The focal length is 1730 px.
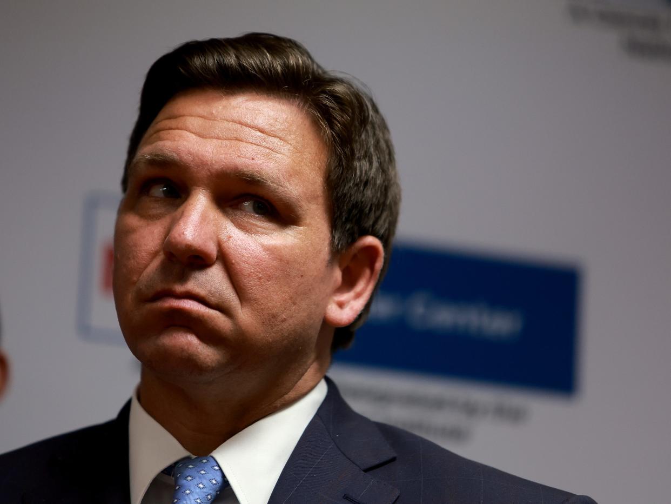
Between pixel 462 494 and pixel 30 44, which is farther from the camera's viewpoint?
pixel 30 44

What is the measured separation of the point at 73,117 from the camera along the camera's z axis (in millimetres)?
6531

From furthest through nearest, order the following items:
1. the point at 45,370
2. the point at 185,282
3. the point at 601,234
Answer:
the point at 601,234, the point at 45,370, the point at 185,282

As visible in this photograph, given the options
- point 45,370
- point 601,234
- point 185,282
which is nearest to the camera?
point 185,282

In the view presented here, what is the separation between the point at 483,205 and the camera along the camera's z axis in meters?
7.21

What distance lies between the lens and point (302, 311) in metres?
4.40

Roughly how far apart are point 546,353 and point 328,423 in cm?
261

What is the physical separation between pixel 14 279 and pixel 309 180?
2073 mm

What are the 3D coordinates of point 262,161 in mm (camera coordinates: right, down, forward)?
(-182, -224, 4293)

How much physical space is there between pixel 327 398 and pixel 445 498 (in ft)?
1.77

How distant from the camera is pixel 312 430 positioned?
448 cm

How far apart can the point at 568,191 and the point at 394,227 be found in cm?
229

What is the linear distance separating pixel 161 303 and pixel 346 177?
85 cm

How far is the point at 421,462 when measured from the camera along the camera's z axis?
15.0 feet

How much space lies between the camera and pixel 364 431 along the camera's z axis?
15.4 ft

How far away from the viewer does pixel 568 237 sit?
730 cm

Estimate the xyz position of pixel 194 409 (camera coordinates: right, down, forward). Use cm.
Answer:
(-36, 40, 442)

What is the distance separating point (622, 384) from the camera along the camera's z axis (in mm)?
7207

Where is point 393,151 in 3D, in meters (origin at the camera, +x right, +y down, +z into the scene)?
(0.18, -0.31, 5.23)

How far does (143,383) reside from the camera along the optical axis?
4598 mm

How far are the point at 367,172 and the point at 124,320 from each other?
993 millimetres

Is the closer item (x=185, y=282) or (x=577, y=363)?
(x=185, y=282)

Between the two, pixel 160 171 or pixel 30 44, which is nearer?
pixel 160 171
